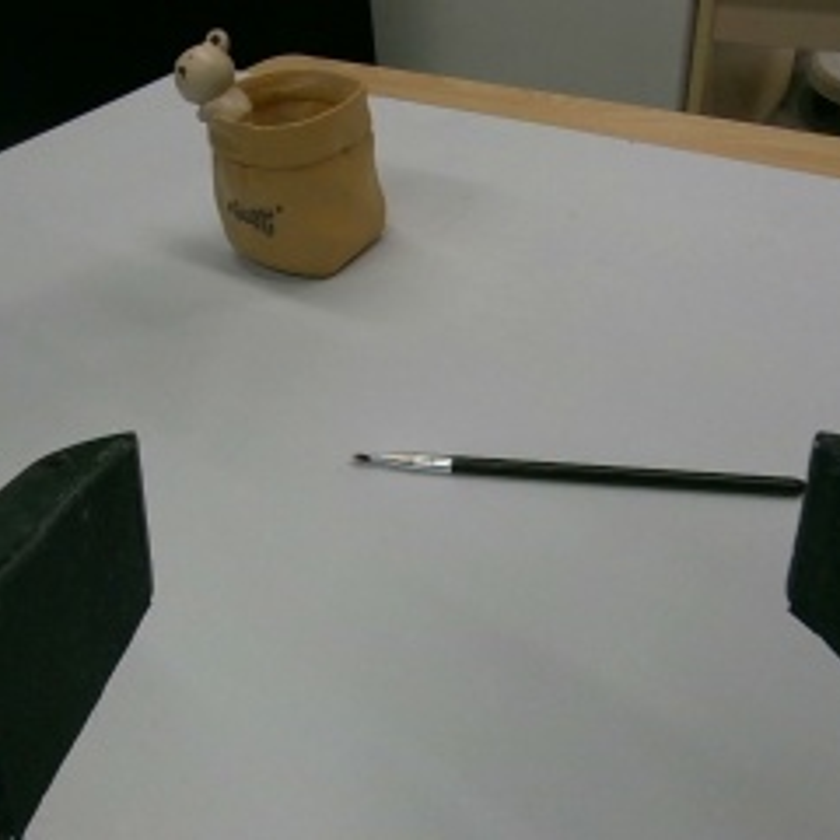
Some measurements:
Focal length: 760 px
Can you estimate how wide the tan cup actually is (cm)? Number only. 7.7
